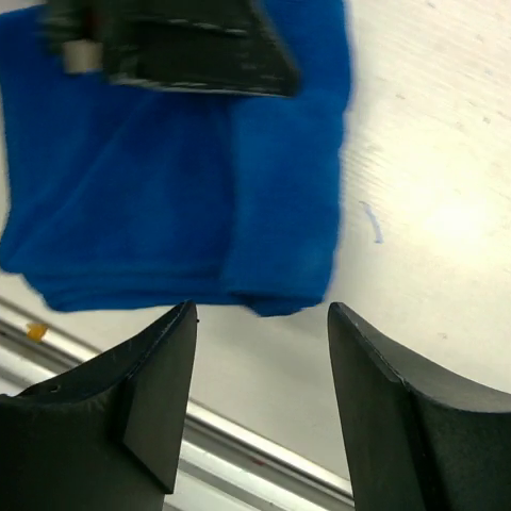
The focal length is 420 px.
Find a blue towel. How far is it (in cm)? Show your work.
Position in the image: (153, 197)
Edges: (7, 166), (337, 155)
Apparent size = √((337 - 7)² + (166 - 155)²) = 330 px
Physical size ≈ 16.6 cm
Depth = focal length · physical size / apparent size = 420 · 16.6 / 330 = 21.1 cm
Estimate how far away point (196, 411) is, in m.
0.239
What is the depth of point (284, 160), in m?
0.183
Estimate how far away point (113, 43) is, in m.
0.143
